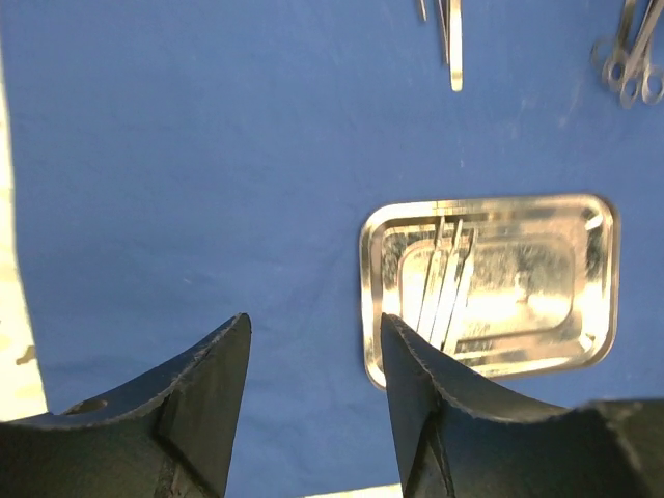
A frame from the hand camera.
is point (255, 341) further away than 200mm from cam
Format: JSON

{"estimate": true}

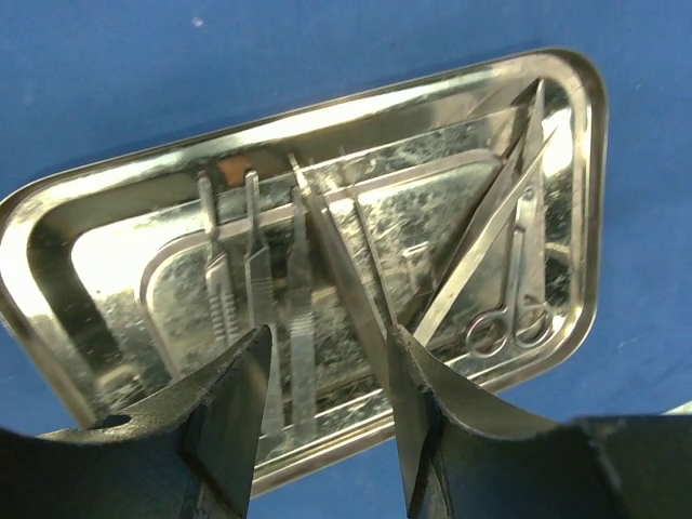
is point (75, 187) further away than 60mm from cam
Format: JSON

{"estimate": true}

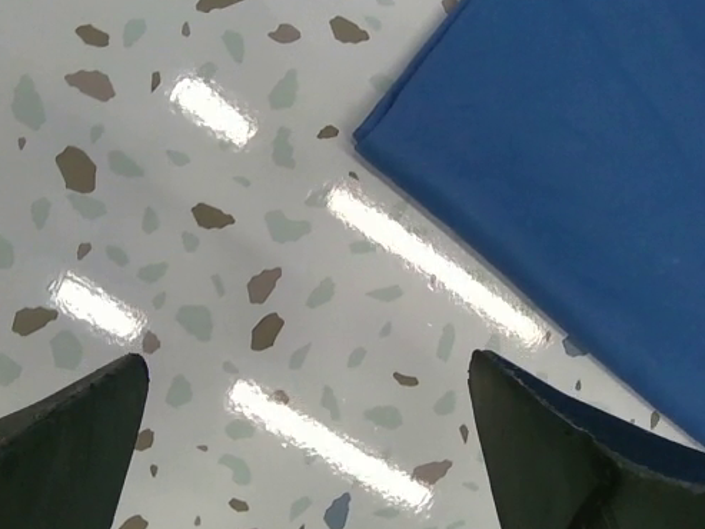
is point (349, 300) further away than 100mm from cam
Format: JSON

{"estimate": true}

